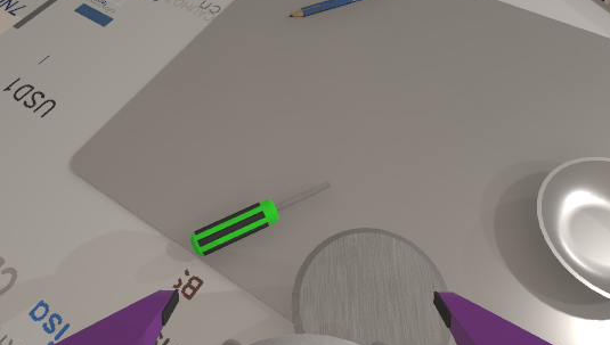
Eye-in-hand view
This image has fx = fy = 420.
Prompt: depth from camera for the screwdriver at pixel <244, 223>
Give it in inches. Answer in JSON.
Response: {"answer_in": 12.4}

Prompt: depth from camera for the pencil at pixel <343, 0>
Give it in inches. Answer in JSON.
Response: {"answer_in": 17.3}

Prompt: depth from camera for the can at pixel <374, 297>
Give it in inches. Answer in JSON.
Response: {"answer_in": 7.8}

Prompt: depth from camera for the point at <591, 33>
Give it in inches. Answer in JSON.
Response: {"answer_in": 16.4}

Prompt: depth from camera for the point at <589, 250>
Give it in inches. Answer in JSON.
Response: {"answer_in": 12.3}

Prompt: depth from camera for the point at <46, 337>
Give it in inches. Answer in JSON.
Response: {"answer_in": 11.9}

